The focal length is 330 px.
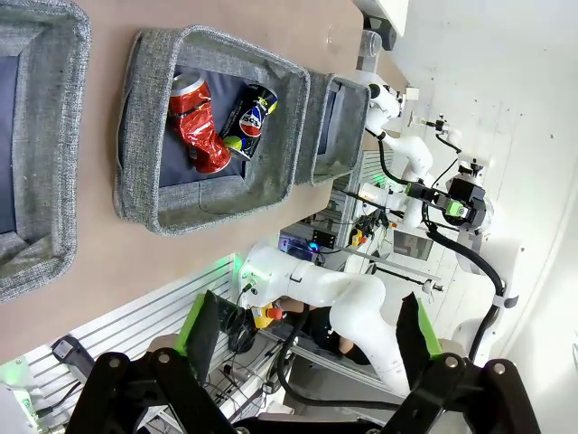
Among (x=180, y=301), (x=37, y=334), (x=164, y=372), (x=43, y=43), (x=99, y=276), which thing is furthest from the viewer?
(x=180, y=301)

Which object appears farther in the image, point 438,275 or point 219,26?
point 438,275

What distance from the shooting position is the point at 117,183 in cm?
33.0

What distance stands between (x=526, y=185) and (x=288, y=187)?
3.492 metres

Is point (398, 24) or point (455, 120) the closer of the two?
point (398, 24)

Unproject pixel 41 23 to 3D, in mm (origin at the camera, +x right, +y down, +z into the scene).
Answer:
(-196, -154, 166)

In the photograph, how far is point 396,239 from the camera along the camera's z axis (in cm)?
305.5

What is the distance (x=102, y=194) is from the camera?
32.4 centimetres

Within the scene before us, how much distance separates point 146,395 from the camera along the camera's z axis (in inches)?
3.71

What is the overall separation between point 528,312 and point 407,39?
3.413 meters

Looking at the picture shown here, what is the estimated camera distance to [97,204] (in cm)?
32.1

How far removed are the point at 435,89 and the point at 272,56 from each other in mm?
3418

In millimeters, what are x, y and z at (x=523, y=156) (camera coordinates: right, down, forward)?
(2478, -692, 2877)

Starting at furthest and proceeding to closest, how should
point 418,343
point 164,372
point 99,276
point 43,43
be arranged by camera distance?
point 99,276
point 43,43
point 418,343
point 164,372

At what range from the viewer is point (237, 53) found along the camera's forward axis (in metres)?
0.390

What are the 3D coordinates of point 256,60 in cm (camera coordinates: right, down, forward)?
(-5.0, -22.6, 42.3)

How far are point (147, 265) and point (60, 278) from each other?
13.5 centimetres

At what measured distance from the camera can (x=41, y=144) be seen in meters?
0.219

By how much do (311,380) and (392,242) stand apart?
69.02 inches

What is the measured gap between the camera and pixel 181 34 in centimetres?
25.6

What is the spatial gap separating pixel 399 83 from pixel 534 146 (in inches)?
75.11

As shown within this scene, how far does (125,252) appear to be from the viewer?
0.377 meters

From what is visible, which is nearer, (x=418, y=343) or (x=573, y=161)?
(x=418, y=343)
